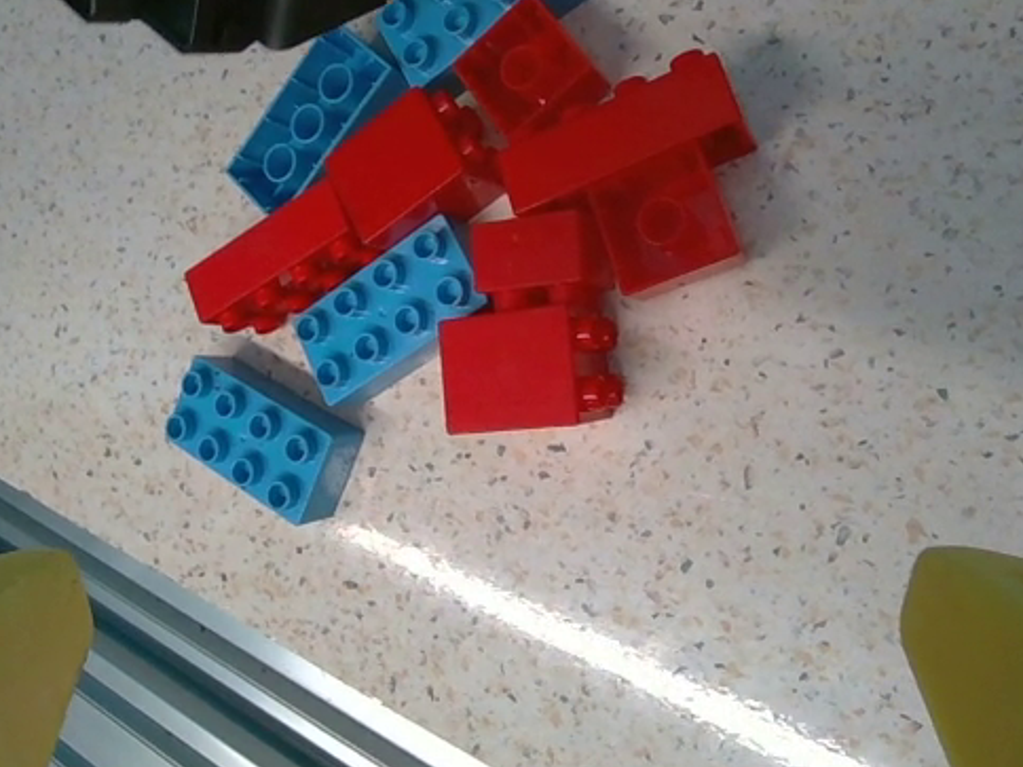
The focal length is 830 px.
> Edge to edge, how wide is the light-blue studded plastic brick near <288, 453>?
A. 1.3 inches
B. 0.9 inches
A
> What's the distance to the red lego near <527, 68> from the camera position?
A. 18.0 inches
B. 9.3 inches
B
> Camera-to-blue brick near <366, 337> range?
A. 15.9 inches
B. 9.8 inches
B
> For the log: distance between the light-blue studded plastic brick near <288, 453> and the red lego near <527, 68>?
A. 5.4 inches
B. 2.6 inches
A
